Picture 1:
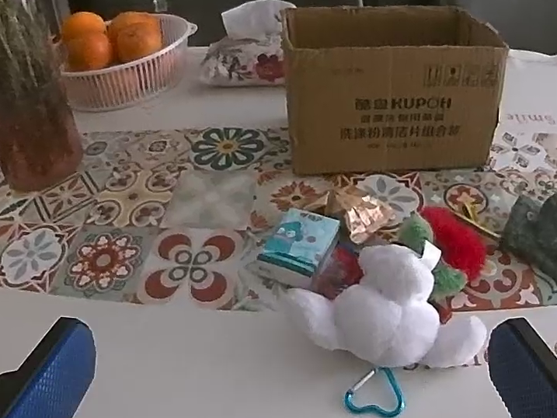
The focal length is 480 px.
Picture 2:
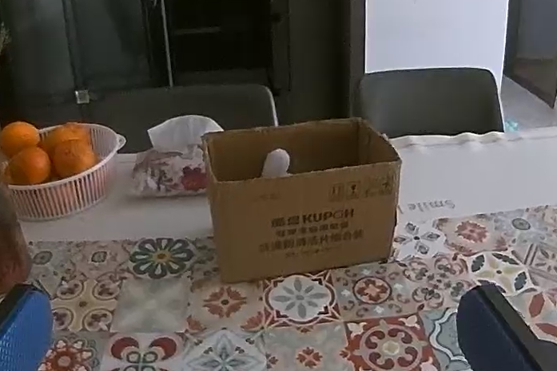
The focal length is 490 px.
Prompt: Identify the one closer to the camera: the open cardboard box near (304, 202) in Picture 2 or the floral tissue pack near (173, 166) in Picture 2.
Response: The open cardboard box is closest.

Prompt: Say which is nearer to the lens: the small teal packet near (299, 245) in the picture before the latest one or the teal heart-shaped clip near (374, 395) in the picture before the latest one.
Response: the teal heart-shaped clip

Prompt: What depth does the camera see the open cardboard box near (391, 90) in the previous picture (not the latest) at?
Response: The depth is 47.2 centimeters.

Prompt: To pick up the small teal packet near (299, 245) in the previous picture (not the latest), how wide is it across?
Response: That'd be about 5.7 centimeters.

